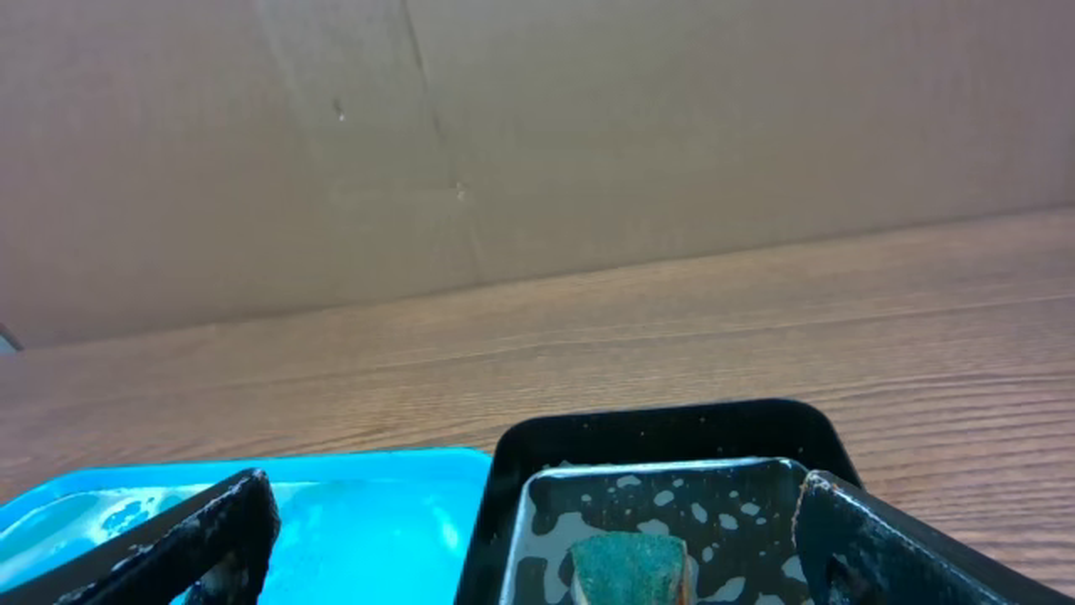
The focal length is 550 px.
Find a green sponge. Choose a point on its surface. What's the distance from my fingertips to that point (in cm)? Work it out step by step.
Where the fingertips would meet: pixel (531, 500), depth ≈ 9.5 cm
Green sponge: pixel (632, 570), depth ≈ 24.3 cm
Forward = object depth − fingertip depth = 24.3 − 9.5 = 14.8 cm
Right of the fingertips ≈ 4.5 cm
Down from the fingertips ≈ 8.6 cm
Straight-line distance = √(forward² + right² + down²) = √(14.8² + 4.5² + 8.6²) = 17.7 cm
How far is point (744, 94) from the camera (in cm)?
52.4
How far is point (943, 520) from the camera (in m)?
0.27
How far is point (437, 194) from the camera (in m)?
0.61
